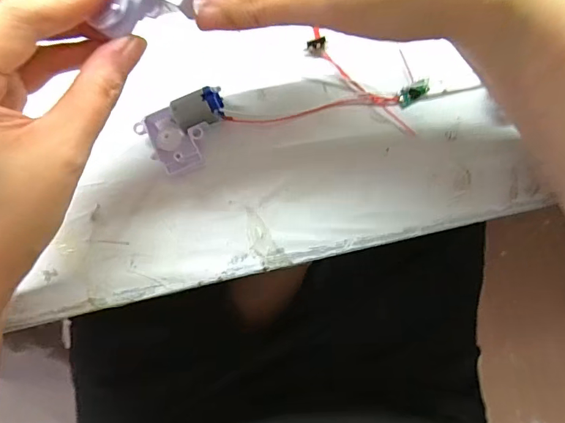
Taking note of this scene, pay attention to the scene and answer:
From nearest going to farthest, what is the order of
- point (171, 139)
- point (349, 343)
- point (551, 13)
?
point (551, 13) → point (171, 139) → point (349, 343)

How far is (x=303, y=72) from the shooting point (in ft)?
0.814

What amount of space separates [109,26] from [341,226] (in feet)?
0.492

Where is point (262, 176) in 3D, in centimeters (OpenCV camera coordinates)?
(-1.2, -2.0, 24.2)

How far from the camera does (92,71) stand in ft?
0.571

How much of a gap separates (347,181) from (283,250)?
5.4 cm

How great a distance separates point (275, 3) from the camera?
160 mm

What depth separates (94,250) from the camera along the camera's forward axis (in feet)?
0.792

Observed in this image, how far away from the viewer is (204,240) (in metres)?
0.240

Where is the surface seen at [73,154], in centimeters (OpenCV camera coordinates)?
(-8.6, -2.3, 17.3)

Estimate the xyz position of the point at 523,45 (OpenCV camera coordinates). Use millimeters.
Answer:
(95, -66, 162)

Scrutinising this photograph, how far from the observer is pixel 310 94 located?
246 mm

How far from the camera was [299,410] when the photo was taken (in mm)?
382

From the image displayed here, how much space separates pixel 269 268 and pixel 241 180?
5.3 centimetres

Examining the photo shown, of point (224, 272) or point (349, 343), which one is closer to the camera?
point (224, 272)

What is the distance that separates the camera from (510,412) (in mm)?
888

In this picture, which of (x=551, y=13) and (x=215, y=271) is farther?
(x=215, y=271)

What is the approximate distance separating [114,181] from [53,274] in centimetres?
6.3

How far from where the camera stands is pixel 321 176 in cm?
24.1

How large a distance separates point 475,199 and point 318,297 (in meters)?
0.209

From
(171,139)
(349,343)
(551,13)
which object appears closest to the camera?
(551,13)

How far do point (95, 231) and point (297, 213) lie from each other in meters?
0.116

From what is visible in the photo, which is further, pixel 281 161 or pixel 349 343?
pixel 349 343
